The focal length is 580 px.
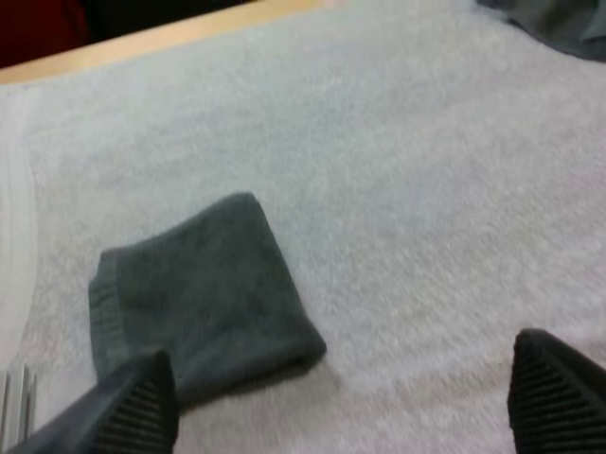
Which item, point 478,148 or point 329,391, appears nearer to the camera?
point 329,391

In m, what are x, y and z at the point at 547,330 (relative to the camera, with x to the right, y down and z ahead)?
(0.151, 0.061, 0.377)

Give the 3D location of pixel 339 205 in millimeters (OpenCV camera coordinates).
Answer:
(20, -26, 485)

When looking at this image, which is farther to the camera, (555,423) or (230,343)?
(230,343)

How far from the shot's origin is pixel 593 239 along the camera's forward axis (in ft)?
1.390

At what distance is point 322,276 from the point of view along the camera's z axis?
17.19 inches

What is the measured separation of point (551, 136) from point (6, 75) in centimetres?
63.1

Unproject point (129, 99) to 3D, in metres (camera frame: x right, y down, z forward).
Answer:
(-0.204, -0.150, 0.634)

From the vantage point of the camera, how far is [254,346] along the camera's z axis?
379 mm

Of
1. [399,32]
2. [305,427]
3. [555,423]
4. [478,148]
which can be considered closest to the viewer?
[555,423]

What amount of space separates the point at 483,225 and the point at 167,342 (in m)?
0.251

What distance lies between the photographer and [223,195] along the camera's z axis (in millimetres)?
512

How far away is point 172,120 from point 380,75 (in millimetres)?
220

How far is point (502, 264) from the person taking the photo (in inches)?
16.56

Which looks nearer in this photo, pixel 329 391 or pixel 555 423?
pixel 555 423

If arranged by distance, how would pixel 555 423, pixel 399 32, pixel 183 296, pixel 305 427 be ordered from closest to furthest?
1. pixel 555 423
2. pixel 305 427
3. pixel 183 296
4. pixel 399 32

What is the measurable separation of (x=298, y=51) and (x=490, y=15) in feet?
0.710

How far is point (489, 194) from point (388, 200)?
8.0 cm

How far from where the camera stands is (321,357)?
15.36 inches

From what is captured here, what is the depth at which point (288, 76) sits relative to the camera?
62.3 centimetres

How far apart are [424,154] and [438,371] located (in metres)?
0.212

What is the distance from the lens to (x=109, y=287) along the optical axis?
430 millimetres

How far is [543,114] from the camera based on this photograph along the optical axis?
522mm
